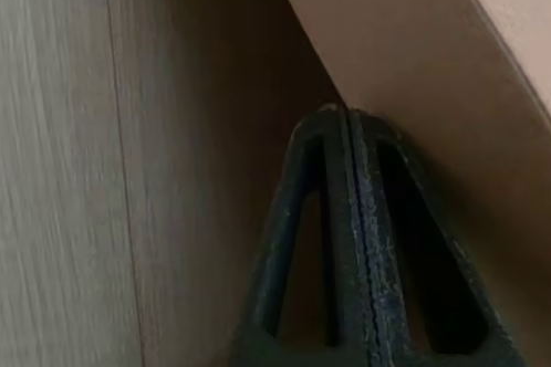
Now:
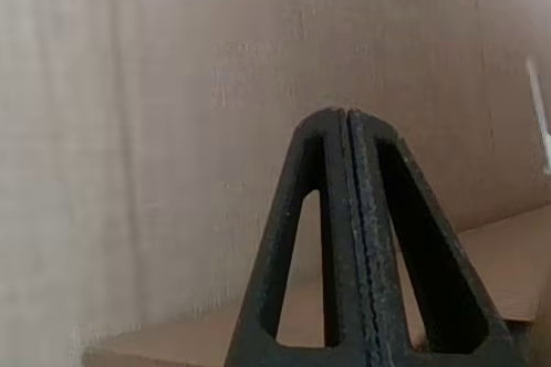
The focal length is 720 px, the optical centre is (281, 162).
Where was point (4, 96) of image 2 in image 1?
[16, 165]
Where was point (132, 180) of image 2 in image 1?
[134, 237]
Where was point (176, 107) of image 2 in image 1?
[175, 166]
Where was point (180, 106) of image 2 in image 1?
[179, 165]
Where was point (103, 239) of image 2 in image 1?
[107, 293]
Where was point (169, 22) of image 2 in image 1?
[168, 86]
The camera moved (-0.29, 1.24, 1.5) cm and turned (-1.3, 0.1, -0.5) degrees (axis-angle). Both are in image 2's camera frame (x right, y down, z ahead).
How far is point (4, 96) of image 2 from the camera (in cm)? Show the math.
Same point in image 1: (16, 165)
Lens distortion: small
With the camera's turn undone = (16, 165) rotated by (1.3, -0.1, 0.5) degrees = (15, 146)
Disparity in y = 146 - 96 = 50 px
Pixels from centre = 146 - 162 = -16 px
Depth = (focal length * move down - pixels from centre * move ahead) / disparity = (720 * 1.24 - (-16) * 1.5) / 50 = (892.8 - (-24)) / 50 = 916.8 / 50 = 18.3 cm
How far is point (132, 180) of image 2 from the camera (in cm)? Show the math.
Same point in image 1: (134, 237)
Lens distortion: small
With the camera's turn undone = (134, 237) rotated by (1.3, -0.1, 0.5) degrees = (132, 219)
Disparity in y = 219 - 180 = 39 px
Pixels from centre = 219 - 162 = 57 px
Depth = (focal length * move down - pixels from centre * move ahead) / disparity = (720 * 1.24 - 57 * 1.5) / 39 = (892.8 - 85.5) / 39 = 807.3 / 39 = 20.7 cm
